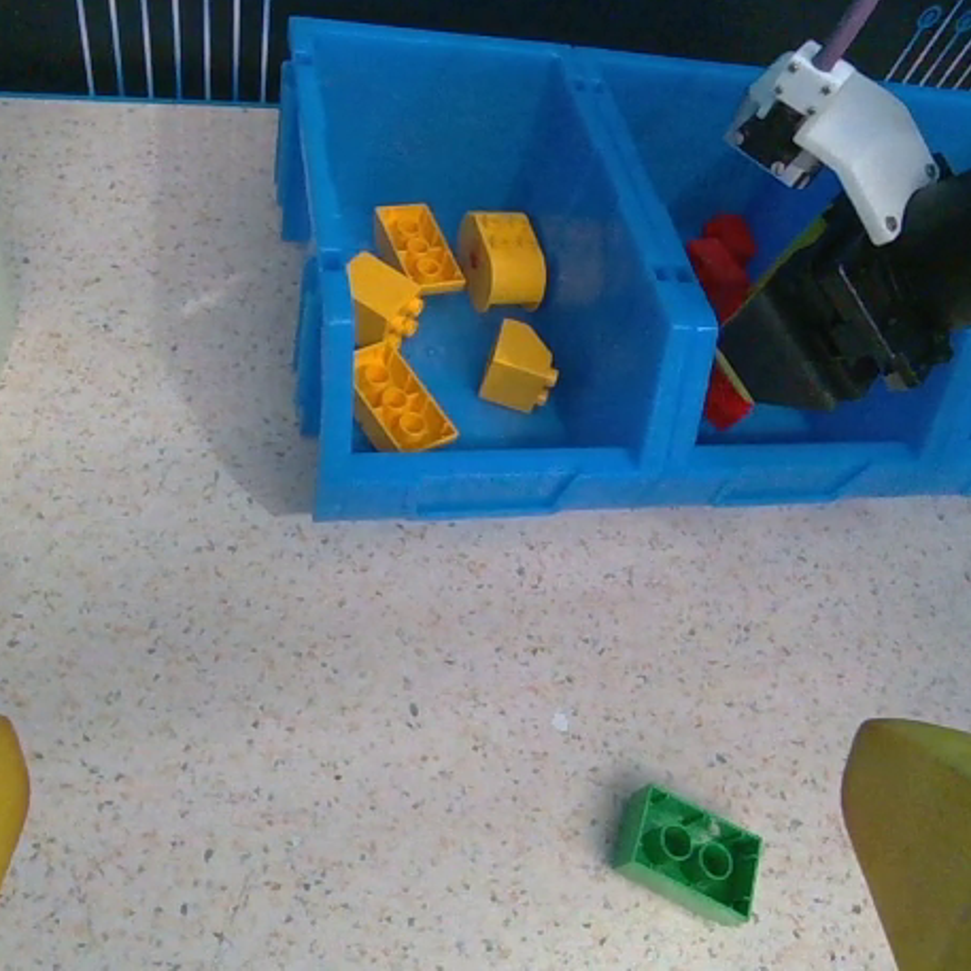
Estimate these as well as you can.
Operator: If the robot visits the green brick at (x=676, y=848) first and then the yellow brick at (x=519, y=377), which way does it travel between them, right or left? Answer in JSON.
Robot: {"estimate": "left"}
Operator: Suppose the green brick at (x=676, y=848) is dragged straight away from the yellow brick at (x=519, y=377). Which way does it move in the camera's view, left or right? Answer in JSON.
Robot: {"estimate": "right"}
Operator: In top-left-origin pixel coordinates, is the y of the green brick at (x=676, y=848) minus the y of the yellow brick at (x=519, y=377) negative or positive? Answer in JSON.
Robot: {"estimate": "positive"}
